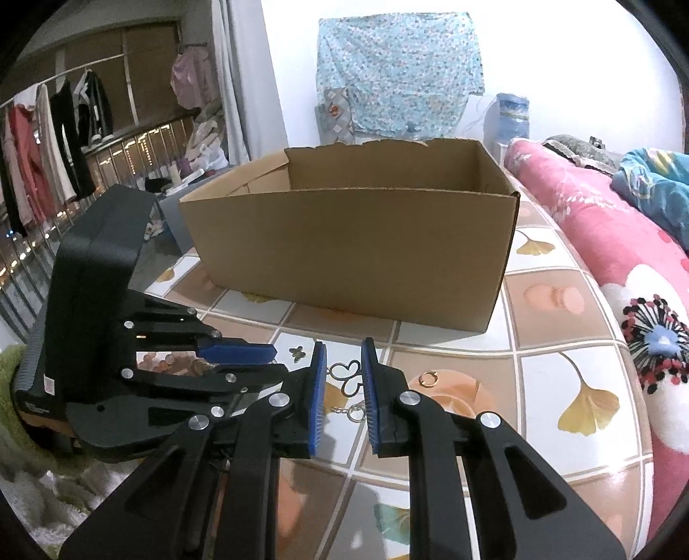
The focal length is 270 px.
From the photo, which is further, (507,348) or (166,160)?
(166,160)

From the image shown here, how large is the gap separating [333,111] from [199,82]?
132.0 centimetres

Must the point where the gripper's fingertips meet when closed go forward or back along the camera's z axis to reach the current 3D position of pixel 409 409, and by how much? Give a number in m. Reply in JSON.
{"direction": "back", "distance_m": 0.056}

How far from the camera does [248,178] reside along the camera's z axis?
1.053ft

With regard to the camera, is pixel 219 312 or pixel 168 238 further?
pixel 168 238

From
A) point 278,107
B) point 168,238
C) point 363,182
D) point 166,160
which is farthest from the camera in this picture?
point 166,160

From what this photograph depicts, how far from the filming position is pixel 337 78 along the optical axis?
1688 mm

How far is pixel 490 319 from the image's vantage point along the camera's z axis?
17.6 cm

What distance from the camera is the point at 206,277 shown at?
0.317 meters

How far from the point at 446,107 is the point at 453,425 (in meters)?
2.177

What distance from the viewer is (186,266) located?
13.71 inches

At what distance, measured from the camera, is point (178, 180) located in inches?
55.23

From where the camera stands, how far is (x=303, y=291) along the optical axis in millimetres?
234

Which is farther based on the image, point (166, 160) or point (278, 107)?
point (166, 160)

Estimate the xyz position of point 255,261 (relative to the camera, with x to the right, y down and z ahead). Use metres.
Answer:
(-0.079, -0.022, 0.234)

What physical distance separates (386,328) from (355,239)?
7.9cm

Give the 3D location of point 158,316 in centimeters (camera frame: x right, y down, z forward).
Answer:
(-12.1, 2.1, 14.5)

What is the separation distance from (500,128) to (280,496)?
84.39 inches

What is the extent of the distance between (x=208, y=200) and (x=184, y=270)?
0.185 meters

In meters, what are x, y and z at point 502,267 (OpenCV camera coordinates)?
(0.102, -0.011, 0.145)

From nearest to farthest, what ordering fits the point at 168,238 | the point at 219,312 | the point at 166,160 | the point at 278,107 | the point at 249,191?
the point at 219,312 < the point at 249,191 < the point at 278,107 < the point at 168,238 < the point at 166,160

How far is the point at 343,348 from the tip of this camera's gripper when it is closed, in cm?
7.2

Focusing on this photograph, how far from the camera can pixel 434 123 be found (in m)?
1.682

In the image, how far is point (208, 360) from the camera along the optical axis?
157 millimetres

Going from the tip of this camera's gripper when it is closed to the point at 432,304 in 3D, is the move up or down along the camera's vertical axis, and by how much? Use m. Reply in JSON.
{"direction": "up", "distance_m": 0.022}

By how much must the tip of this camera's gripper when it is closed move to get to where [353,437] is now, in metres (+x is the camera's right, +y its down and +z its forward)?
(0.006, 0.057, 0.014)

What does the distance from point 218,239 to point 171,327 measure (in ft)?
0.374
